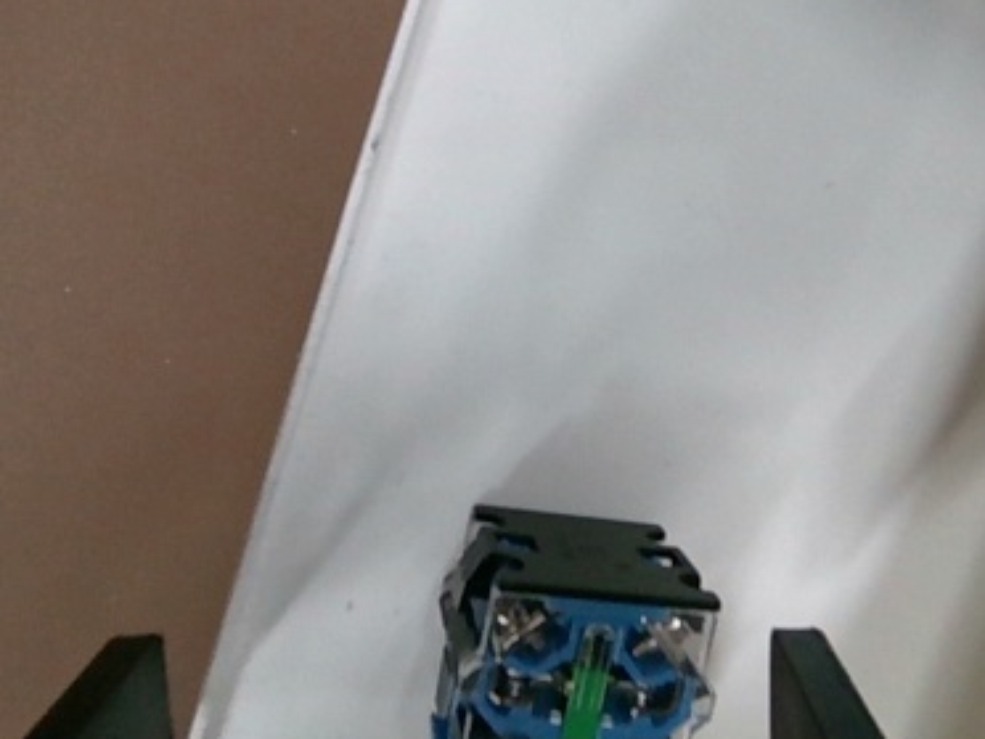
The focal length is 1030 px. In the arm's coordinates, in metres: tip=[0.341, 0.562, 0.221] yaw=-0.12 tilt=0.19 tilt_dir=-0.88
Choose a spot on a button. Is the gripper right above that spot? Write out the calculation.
Button: at (575, 689)
Where the gripper would land: (468, 647)
Gap right in the image ≈ 0.013 m
Gap up in the image ≈ 0.008 m, ignoring height (the point only appears below the landing spot because of the viewpoint)
Image right, in the arm's axes = (cos(yaw), sin(yaw)) = (cos(-0.12), sin(-0.12)) = (0.993, -0.120)
Image up, in the arm's axes = (-sin(yaw), cos(yaw)) = (0.120, 0.993)
Move = gap right × image right + gap up × image up = 0.013 × (0.993, -0.120) + 0.008 × (0.120, 0.993) = (0.014, 0.006) m
Target = tip + move = (0.341, 0.562) + (0.014, 0.006) = (0.355, 0.568) m
Length of the move = √(0.014² + 0.006²) = 0.015 m
Lined up (within 0.02 m)? 0.015 < 0.02, so yes
